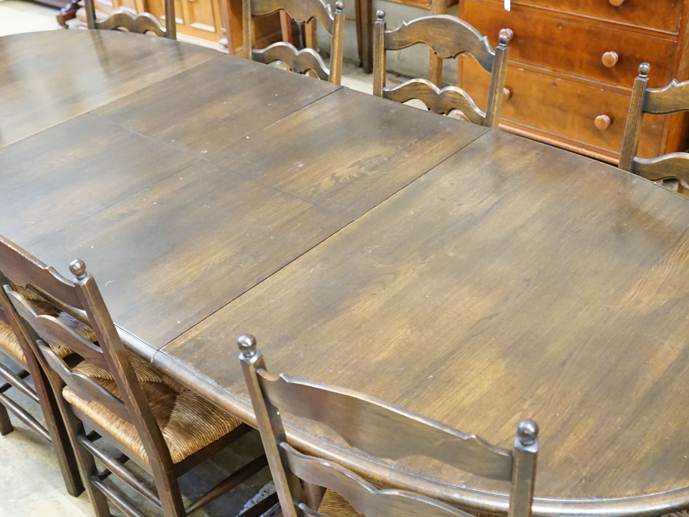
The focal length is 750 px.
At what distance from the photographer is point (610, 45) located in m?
2.71

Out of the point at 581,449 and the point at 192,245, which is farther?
the point at 192,245

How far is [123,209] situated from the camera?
67.5 inches

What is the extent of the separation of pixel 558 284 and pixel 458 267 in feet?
0.62

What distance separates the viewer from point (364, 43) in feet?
13.4

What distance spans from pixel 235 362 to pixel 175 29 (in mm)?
1963

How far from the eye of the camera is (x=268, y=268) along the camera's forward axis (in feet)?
4.92

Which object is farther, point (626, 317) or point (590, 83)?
point (590, 83)

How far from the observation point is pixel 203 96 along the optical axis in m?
2.23

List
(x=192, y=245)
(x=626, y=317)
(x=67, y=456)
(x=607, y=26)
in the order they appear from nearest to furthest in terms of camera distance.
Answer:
(x=626, y=317)
(x=192, y=245)
(x=67, y=456)
(x=607, y=26)

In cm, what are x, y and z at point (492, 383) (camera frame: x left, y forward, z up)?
(-24, 121, -20)

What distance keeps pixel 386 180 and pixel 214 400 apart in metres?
0.74

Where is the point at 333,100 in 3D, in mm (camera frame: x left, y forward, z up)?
(32, 2156, 457)

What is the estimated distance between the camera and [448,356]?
1.26 meters

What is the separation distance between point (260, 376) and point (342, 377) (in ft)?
0.85

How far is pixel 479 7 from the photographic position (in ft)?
9.79

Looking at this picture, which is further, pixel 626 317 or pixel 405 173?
pixel 405 173

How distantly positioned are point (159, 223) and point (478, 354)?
2.57ft

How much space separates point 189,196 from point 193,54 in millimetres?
949

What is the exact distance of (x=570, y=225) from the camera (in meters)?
1.57

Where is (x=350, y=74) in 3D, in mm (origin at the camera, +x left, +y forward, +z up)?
(-32, 4192, 1036)

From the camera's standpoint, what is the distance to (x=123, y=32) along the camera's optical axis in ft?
8.97

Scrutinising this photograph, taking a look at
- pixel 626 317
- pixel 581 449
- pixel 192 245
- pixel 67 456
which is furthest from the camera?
pixel 67 456
